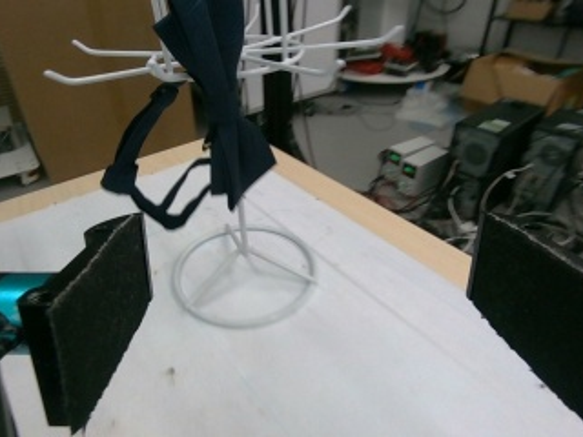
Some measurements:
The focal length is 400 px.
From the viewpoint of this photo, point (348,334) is 1.1 ft away.
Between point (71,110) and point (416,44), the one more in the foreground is point (71,110).
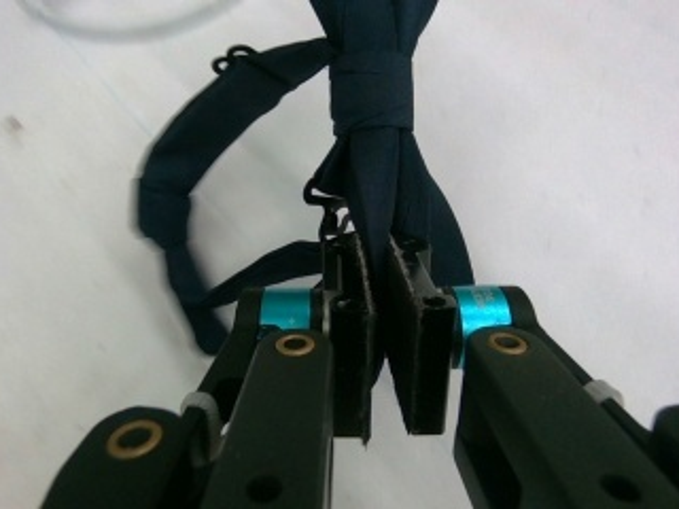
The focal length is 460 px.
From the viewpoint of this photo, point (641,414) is 0.5 ft away.
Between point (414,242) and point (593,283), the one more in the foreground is point (414,242).
